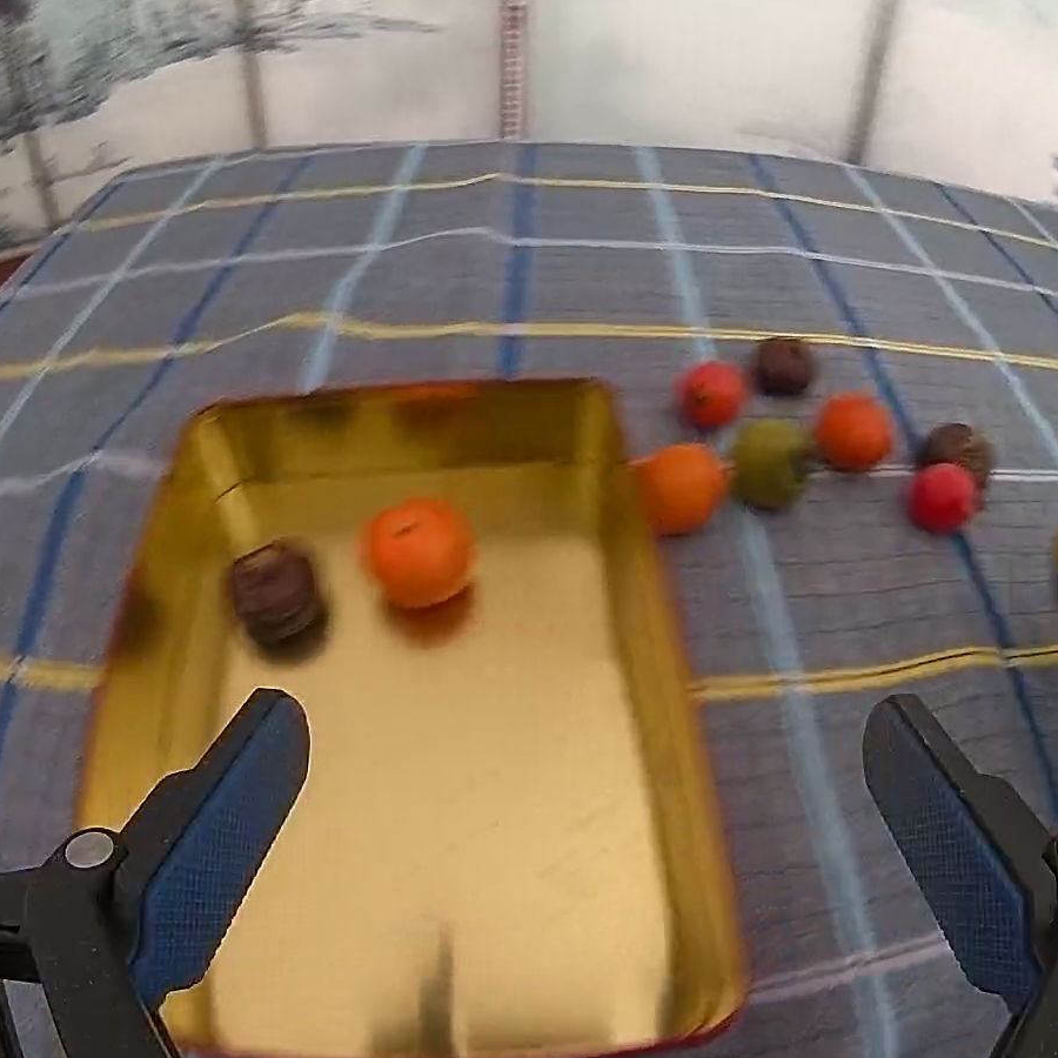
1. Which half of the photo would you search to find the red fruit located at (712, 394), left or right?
Right.
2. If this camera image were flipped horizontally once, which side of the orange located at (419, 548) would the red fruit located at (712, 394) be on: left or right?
Left.
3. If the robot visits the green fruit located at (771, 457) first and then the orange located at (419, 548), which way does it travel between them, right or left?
Left.
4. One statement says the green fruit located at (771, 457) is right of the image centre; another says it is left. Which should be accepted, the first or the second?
The first.
